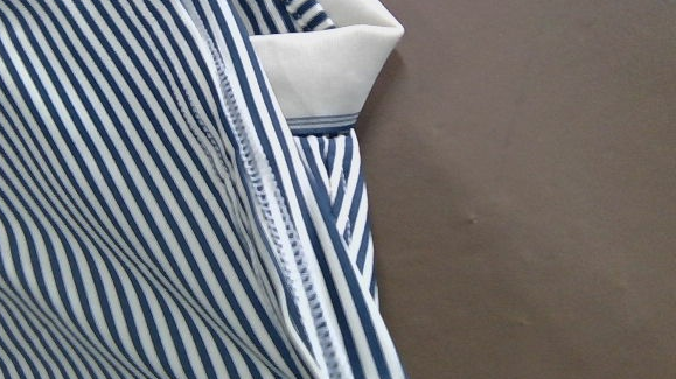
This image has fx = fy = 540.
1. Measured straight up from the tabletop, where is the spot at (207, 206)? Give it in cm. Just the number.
1.6
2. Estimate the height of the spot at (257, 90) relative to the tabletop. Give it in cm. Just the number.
2.7
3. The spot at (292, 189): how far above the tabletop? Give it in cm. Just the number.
3.2
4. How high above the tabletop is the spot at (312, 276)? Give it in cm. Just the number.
3.4
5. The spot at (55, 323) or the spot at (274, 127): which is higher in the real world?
spot at (274, 127)
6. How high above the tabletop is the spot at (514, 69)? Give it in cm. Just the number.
0.0
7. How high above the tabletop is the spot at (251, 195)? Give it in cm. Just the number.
3.6
